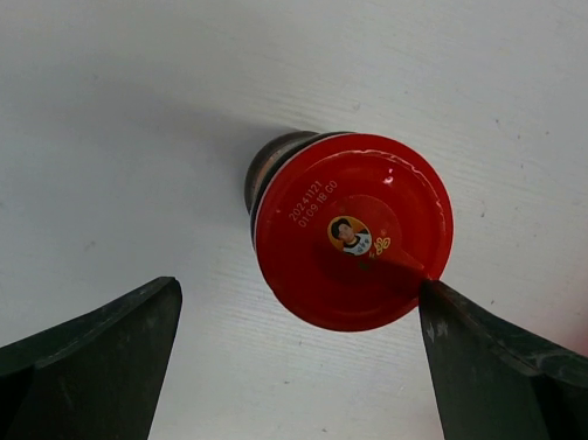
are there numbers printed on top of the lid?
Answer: yes, there are
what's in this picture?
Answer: a jar with a shiny red lid stands on a pale surface, seen from above, with two dark gripper fingers at the bottom of the view.
Guess how far the spot at (326, 211) is from the lens. Report lengths in cm. Leave out the unit.
Answer: 15.0
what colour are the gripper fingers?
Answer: black
What's the z-distance of the spot at (533, 28) from the camera (cm)? Leave out the unit.
Answer: 27.8
whether the spot at (449, 413) is farther from the viewer than the red-lidded jar at pixel (352, 230)
Answer: no
Give me the depth of the spot at (182, 162). Report lengths in cm. Leave out the unit.
Answer: 26.6
